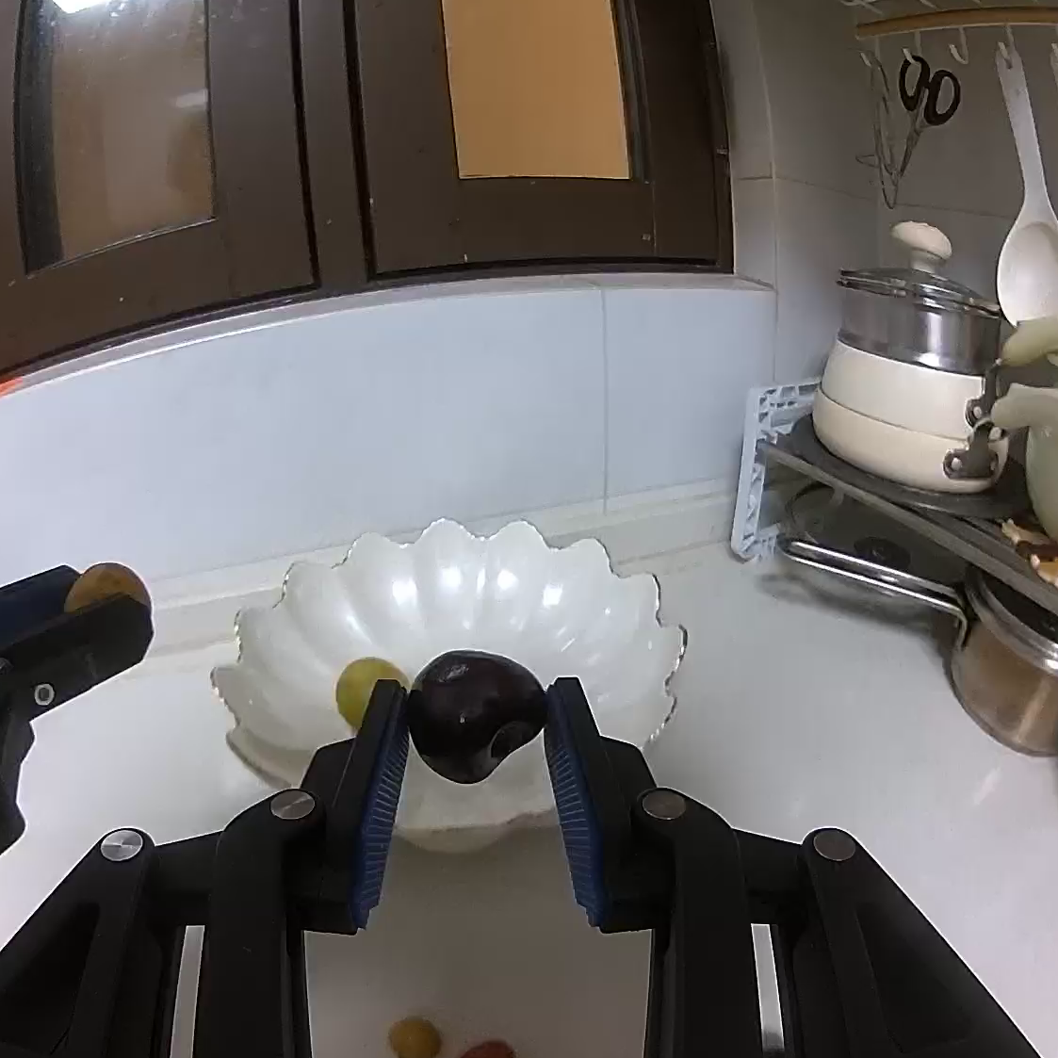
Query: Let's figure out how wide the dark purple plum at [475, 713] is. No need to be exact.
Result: about 29 millimeters
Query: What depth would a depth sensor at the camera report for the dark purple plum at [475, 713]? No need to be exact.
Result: about 111 millimeters
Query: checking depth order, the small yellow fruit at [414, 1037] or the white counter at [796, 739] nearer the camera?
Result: the small yellow fruit
